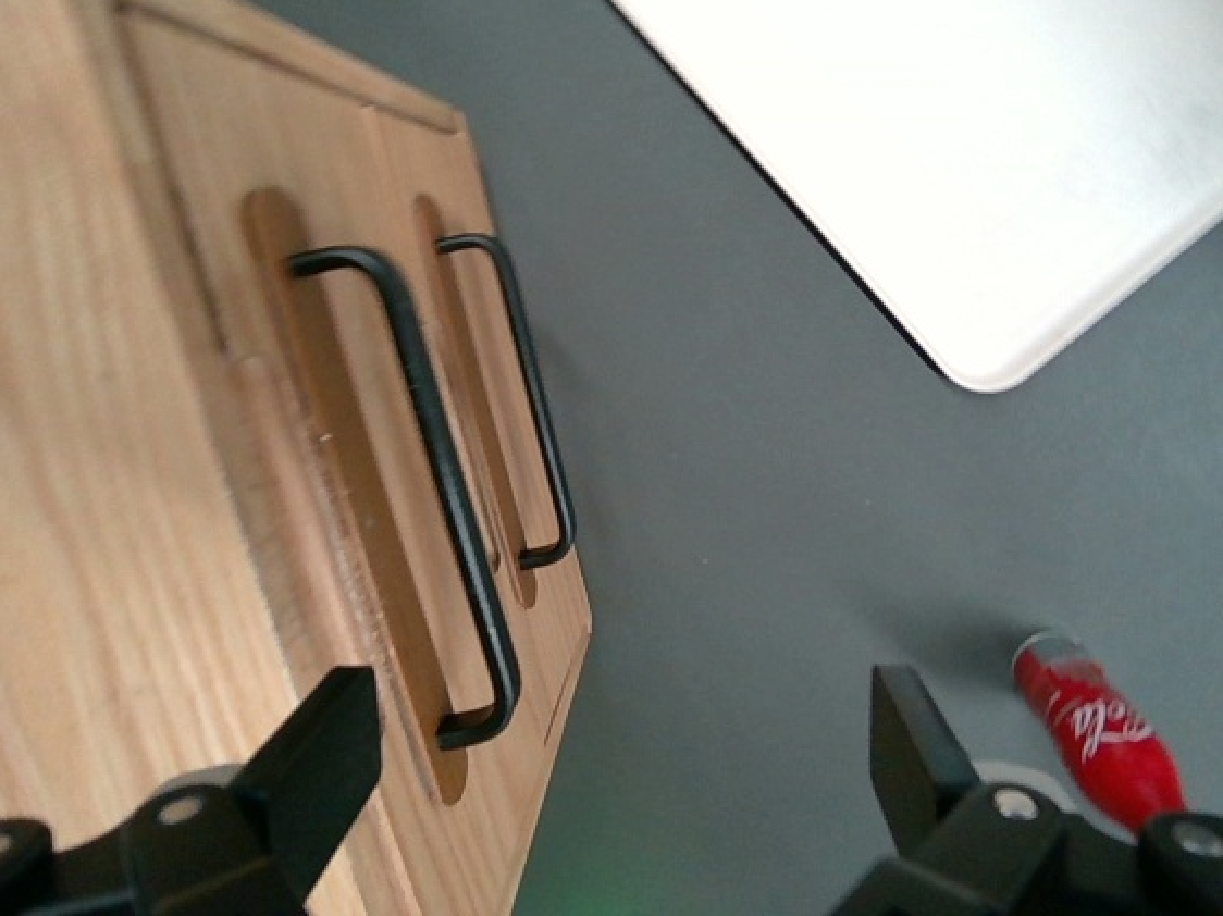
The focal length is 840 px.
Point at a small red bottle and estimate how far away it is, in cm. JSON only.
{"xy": [1115, 753], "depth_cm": 44.8}
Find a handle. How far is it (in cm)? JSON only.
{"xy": [475, 725], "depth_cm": 27.7}
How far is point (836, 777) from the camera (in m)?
0.594
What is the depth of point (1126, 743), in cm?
45.0
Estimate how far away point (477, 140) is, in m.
0.514
